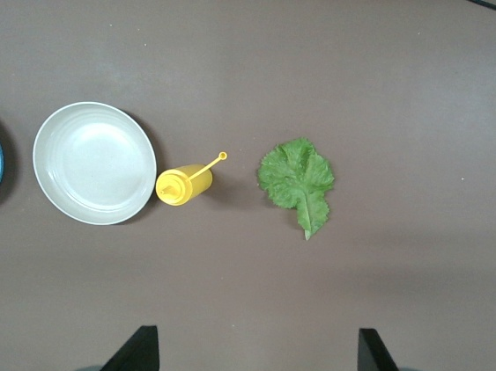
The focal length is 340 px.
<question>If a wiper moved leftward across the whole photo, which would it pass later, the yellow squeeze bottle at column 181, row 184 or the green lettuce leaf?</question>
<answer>The yellow squeeze bottle</answer>
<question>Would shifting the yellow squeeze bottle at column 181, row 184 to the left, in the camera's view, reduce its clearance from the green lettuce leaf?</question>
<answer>No</answer>
